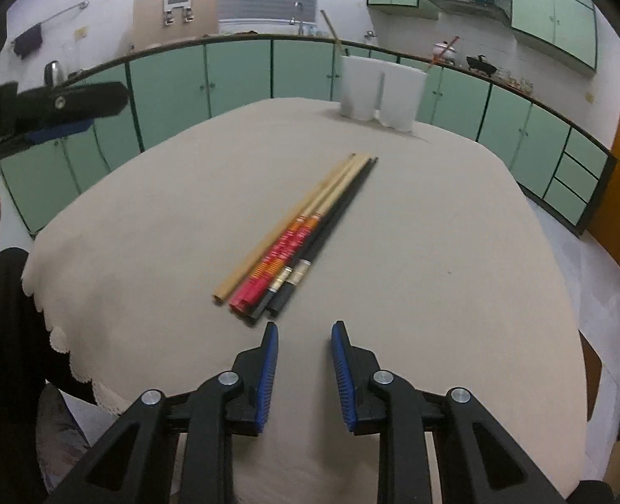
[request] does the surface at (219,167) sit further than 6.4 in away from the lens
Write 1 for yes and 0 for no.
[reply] 1
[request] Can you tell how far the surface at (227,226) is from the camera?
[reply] 7.5 in.
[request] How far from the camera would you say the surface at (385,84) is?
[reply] 14.3 in.
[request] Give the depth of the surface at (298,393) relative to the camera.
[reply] 4.2 in.
